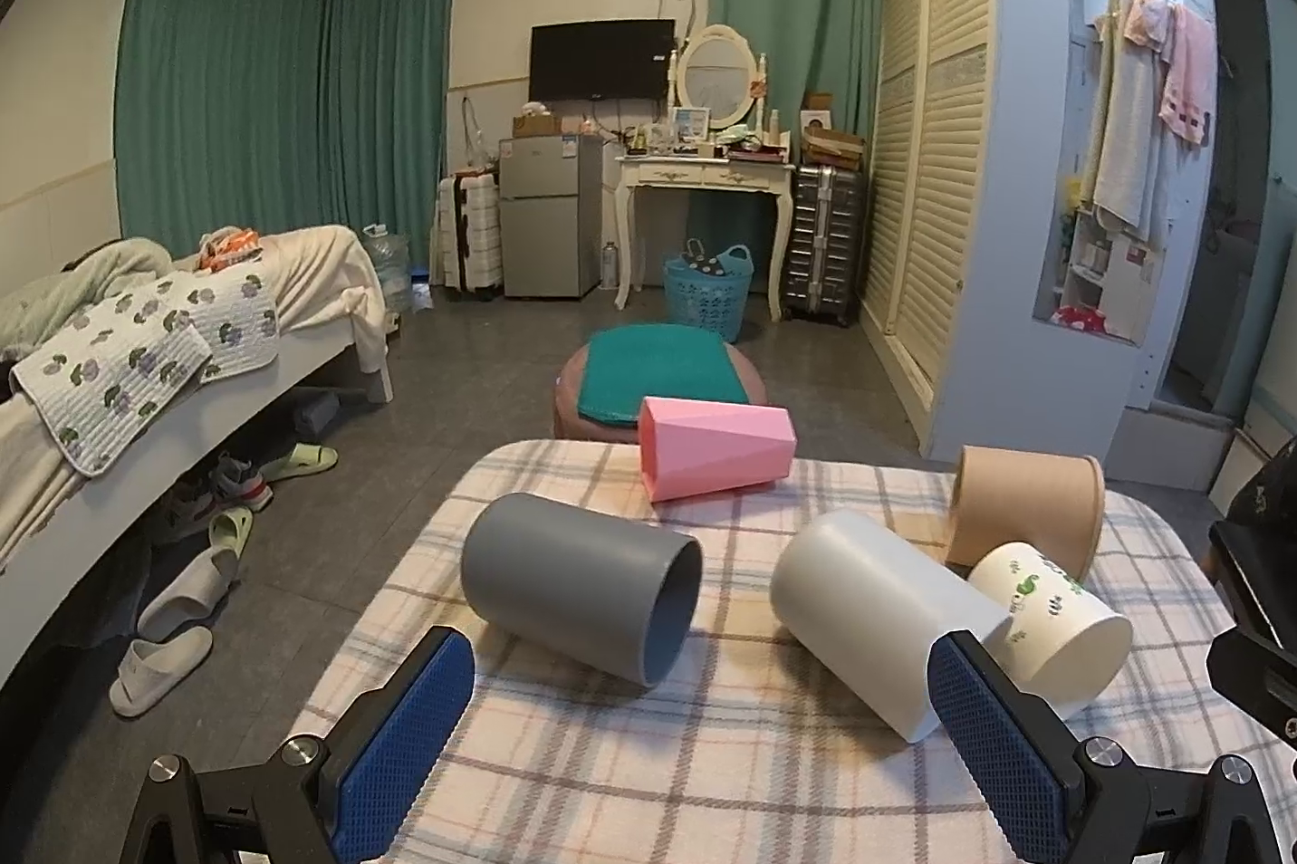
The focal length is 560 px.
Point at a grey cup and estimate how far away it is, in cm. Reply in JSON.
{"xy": [600, 589], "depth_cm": 21.9}
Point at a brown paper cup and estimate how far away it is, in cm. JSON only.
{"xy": [1038, 498], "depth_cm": 26.7}
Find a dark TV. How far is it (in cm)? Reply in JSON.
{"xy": [620, 57], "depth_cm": 213.6}
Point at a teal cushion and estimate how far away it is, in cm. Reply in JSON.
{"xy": [630, 360], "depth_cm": 69.4}
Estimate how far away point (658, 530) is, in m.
0.243
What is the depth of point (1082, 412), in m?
1.285
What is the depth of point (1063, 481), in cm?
26.6
